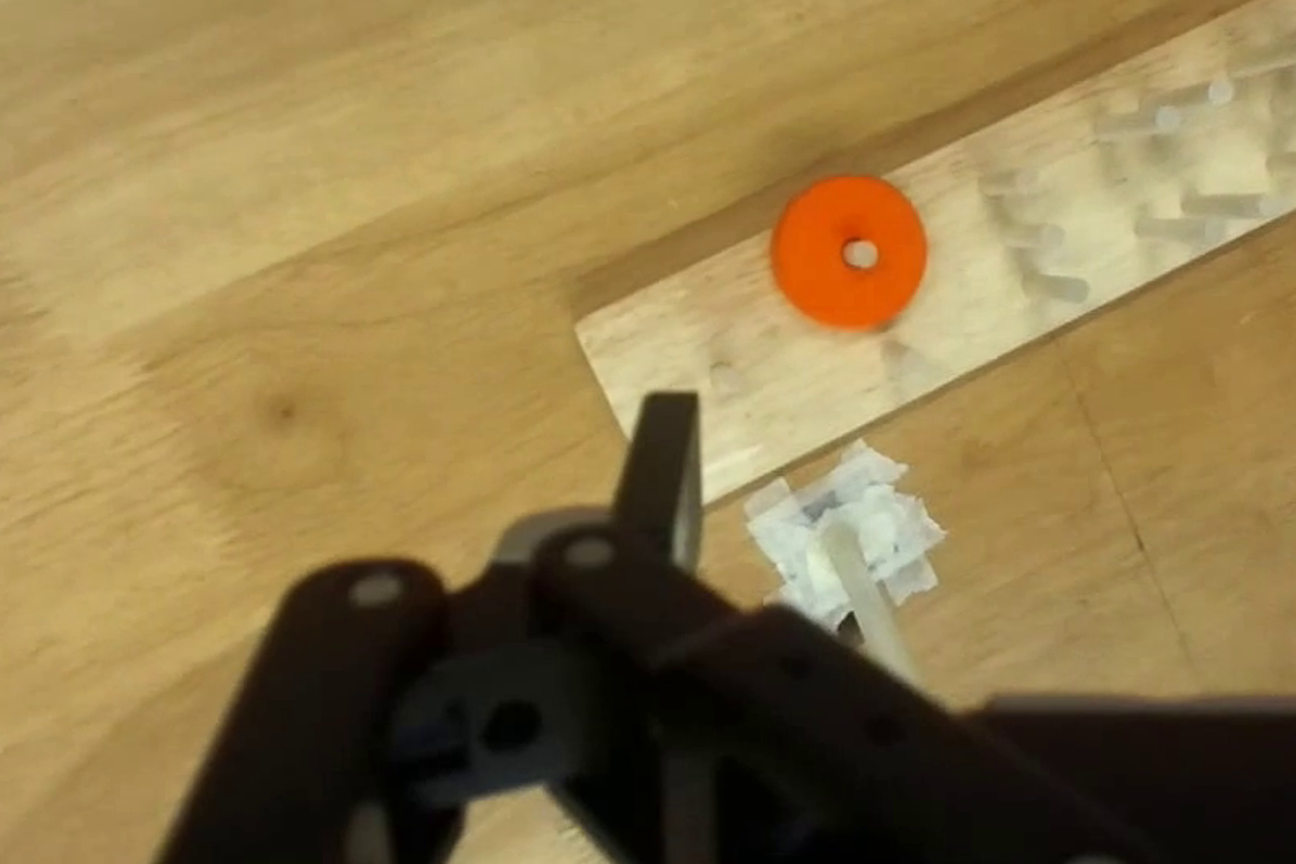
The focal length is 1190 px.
Q1. For a two-finger grasp, how wide is the orange disc at [816, 276]?
1) 368 millimetres
2) 39 millimetres
3) 175 millimetres
4) 83 millimetres
A1. 2

Q2. Work out how far the wooden stand at [790, 408] is from the camera's viewpoint.
1) 291 millimetres
2) 542 millimetres
A2. 1

Q3. Can you tell how far the orange disc at [816, 276] is from the camera?
1) 147 millimetres
2) 286 millimetres
A3. 2

